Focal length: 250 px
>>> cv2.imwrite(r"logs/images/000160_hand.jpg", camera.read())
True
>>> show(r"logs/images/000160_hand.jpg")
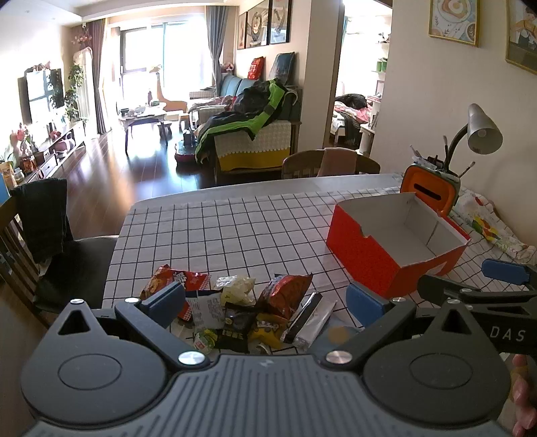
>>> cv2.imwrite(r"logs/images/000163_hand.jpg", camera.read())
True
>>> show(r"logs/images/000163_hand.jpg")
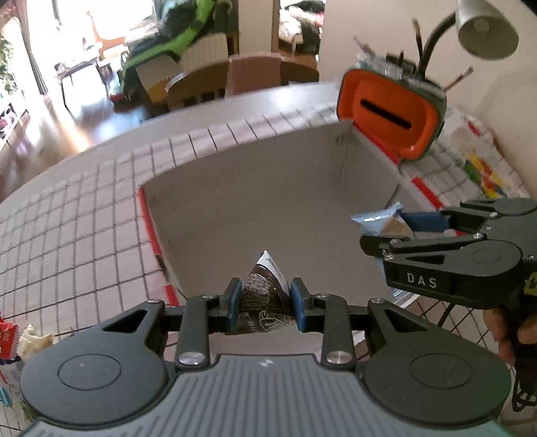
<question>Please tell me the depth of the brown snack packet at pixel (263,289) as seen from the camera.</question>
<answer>0.4 ft</answer>
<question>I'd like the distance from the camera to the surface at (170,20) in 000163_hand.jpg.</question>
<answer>4.2 ft</answer>
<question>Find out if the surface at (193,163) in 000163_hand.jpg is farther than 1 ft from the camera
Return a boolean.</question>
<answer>false</answer>
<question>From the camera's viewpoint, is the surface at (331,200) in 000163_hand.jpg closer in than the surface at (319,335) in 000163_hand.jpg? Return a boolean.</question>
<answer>false</answer>
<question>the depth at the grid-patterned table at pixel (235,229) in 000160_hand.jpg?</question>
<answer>1.9 ft</answer>
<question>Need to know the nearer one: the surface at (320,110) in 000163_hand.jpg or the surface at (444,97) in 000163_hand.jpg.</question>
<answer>the surface at (444,97) in 000163_hand.jpg</answer>
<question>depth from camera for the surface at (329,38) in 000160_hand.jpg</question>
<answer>5.8 ft</answer>
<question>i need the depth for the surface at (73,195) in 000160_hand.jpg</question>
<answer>7.0 ft</answer>
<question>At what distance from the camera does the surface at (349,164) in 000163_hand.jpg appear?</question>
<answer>1.1 ft</answer>
